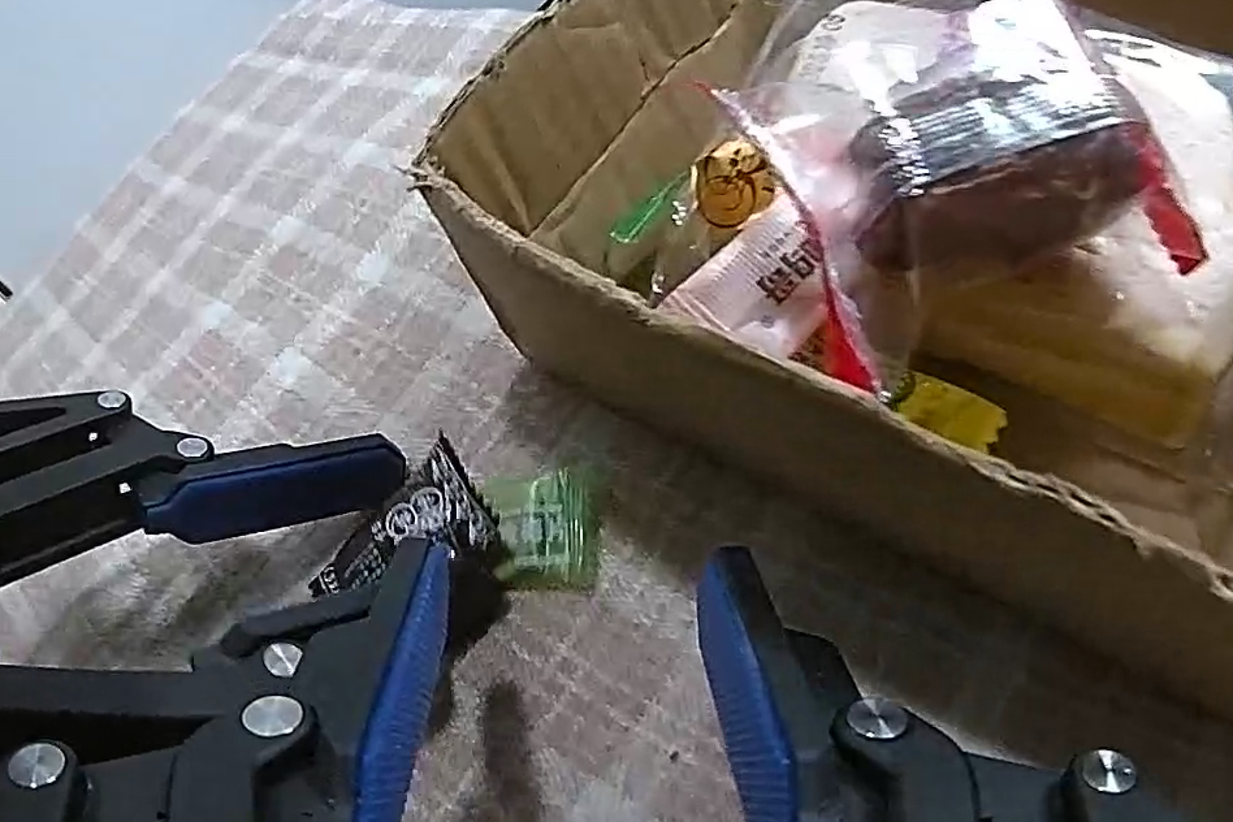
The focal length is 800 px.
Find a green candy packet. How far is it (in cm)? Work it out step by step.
Pixel: (546, 513)
Edge pixels: (501, 536), (598, 527)
Apparent size = √((598 − 501)² + (536 − 527)²) = 97 px
True size ≈ 2.0 cm
Distance from the camera = focal length × true size ÷ apparent size = 800 × 2.0 ÷ 97 = 16.5 cm
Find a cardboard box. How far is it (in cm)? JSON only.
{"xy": [518, 172], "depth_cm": 16.8}
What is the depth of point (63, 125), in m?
0.332
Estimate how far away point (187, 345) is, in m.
0.244
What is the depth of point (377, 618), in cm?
10.0
